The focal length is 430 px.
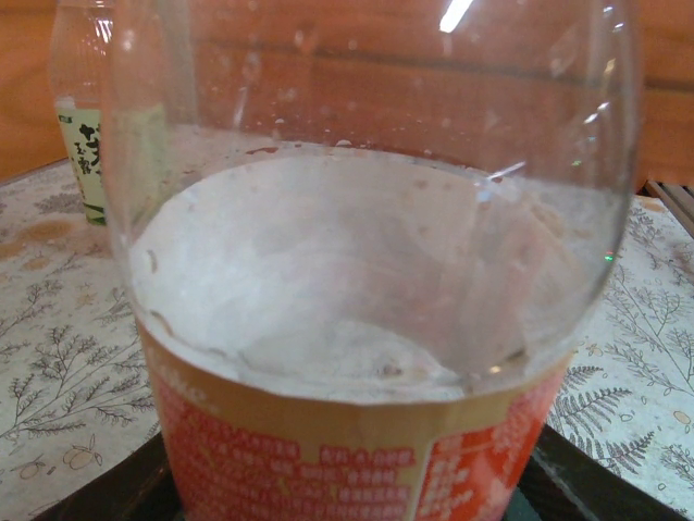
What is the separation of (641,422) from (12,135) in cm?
66.1

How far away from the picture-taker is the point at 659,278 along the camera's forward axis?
1.195ft

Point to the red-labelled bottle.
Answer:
(357,458)

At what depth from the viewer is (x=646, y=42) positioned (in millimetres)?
502

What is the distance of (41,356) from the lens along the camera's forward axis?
0.810ft

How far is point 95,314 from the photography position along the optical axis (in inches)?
11.08

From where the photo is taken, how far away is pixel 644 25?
1.621 feet

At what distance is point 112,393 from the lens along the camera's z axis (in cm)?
22.8

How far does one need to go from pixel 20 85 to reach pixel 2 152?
82 millimetres

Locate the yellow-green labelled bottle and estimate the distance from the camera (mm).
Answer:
[81,131], 285 mm

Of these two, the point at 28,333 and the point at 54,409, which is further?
the point at 28,333

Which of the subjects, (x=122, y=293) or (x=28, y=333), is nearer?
(x=28, y=333)

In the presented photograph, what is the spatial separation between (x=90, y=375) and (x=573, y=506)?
0.25 meters

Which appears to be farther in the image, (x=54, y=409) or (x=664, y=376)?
(x=664, y=376)

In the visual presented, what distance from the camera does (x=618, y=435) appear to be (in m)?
0.23

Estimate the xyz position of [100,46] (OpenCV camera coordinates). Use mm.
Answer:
(-160, -139, 273)

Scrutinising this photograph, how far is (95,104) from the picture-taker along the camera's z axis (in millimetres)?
278

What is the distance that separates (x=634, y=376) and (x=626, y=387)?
0.01 meters

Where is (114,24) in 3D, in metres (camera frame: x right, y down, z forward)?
(-0.153, -0.156, 0.277)
